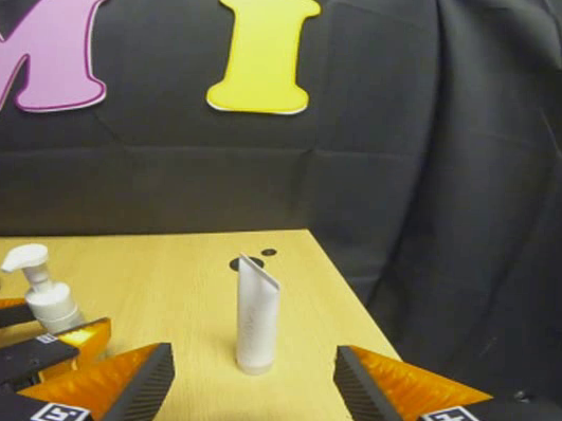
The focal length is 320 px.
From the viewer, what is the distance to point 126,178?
485mm

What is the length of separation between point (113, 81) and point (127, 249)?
1.018 feet

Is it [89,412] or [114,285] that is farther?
[114,285]

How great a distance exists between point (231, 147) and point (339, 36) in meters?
0.285

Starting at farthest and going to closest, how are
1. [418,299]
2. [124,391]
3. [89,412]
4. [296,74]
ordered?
[418,299]
[296,74]
[124,391]
[89,412]

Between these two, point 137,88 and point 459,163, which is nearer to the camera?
point 137,88

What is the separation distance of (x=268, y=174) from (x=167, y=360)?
0.443m

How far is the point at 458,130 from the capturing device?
0.549 meters

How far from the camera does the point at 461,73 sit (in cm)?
49.5

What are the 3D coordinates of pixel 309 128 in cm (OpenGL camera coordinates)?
(4.9, 15.4, -51.3)

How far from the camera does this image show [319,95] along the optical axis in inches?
19.12

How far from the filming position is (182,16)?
14.31 inches

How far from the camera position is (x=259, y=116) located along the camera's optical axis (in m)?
0.482

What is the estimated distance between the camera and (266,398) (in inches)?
9.63

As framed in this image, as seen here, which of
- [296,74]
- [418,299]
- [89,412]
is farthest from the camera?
[418,299]

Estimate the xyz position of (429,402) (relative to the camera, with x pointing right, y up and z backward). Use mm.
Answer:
(53, -70, -79)

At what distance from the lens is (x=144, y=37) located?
1.202 feet

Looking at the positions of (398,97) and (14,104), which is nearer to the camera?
(14,104)

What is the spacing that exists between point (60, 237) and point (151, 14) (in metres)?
0.478

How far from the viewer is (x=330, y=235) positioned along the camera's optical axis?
25.07 inches

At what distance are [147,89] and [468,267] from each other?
677mm

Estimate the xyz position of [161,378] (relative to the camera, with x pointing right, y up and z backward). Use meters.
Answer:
(-0.050, -0.081, -0.112)

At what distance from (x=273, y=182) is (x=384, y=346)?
1.145 ft
